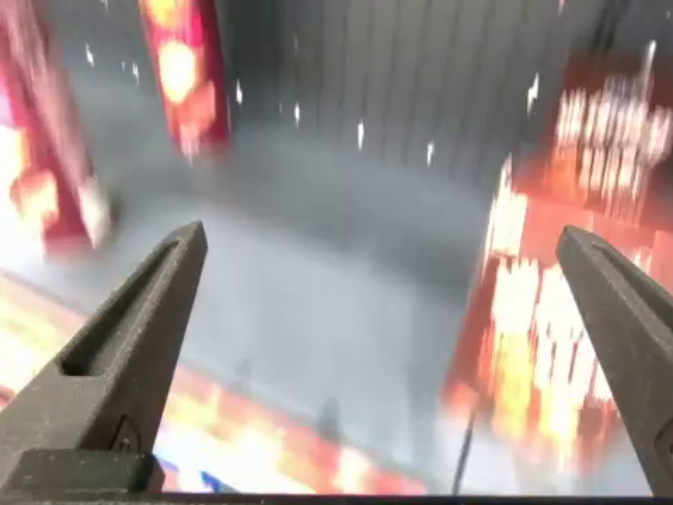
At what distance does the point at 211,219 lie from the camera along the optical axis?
0.397 m

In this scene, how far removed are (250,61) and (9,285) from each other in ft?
0.984

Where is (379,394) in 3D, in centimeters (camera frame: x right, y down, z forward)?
(2.7, 8.9, 28.6)

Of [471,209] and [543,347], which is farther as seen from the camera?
[471,209]

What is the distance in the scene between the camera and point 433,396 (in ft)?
0.938

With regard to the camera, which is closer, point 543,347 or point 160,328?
point 160,328

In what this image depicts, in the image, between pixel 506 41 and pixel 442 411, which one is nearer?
pixel 442 411

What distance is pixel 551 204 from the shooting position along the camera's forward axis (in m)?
0.174

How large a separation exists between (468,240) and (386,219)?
0.073 m

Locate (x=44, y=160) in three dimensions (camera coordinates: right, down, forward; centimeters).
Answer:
(-19.2, -6.0, 30.5)

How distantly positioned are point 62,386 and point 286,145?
427 mm

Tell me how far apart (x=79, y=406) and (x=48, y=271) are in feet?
1.095

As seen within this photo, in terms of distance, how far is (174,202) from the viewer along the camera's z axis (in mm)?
412

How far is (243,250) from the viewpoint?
0.373m

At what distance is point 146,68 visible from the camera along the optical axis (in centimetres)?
55.0

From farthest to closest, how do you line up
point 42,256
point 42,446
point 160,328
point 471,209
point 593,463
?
point 471,209 → point 42,256 → point 593,463 → point 160,328 → point 42,446

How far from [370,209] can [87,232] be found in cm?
22.7

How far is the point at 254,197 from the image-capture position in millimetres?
420

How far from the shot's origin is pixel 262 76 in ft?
1.569

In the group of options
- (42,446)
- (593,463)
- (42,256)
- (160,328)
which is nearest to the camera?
(42,446)

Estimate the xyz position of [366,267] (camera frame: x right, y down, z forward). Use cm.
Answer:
(2.4, 1.2, 36.1)

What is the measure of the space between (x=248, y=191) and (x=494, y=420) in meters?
0.282

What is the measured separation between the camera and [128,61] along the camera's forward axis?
0.555m
